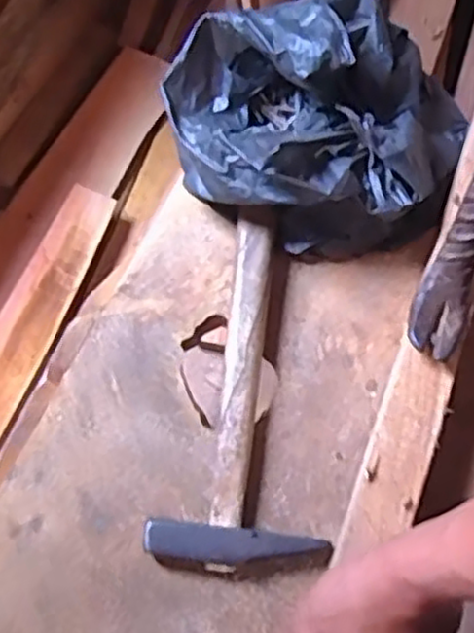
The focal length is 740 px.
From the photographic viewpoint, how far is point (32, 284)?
109.8 centimetres

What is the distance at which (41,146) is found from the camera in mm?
1331

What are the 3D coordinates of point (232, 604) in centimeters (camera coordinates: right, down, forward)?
(-0.3, 18.5, 48.5)

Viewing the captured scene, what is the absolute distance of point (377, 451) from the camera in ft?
1.530

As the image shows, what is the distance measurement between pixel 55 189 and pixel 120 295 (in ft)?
2.381

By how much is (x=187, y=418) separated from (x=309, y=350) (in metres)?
0.102

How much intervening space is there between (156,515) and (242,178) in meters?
0.239

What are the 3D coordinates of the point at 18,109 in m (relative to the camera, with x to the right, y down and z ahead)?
(-0.377, -0.356, 1.254)

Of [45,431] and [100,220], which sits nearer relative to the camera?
[45,431]

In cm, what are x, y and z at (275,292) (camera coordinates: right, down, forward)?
(2.9, -1.8, 56.3)

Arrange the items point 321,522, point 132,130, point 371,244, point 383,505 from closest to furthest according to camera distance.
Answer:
1. point 383,505
2. point 321,522
3. point 371,244
4. point 132,130

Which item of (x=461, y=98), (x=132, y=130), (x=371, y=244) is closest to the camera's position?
(x=371, y=244)

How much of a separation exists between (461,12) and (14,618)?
955mm

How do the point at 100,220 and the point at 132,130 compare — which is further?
the point at 132,130

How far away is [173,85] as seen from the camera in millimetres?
552

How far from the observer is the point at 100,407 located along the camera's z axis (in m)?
0.536

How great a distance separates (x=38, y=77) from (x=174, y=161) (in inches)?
11.22

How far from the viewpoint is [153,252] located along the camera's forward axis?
57.9 centimetres

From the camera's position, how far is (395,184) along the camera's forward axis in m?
0.514

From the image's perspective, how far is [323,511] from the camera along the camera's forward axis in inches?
19.76

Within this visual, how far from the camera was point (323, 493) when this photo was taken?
50.7 cm

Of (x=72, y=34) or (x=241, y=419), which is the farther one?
(x=72, y=34)

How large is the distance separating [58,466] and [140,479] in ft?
0.192
